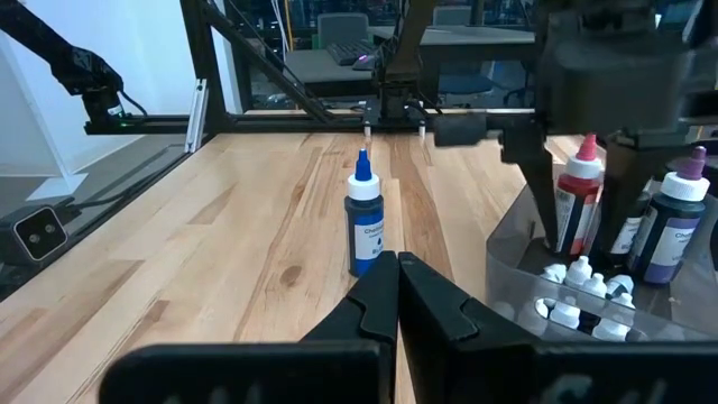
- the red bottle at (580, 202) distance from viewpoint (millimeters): 326
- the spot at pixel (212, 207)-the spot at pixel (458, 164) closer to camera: spot at pixel (212, 207)
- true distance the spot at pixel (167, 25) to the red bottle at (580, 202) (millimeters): 3925
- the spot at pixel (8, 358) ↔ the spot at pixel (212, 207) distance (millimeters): 240
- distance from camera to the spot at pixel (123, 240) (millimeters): 404
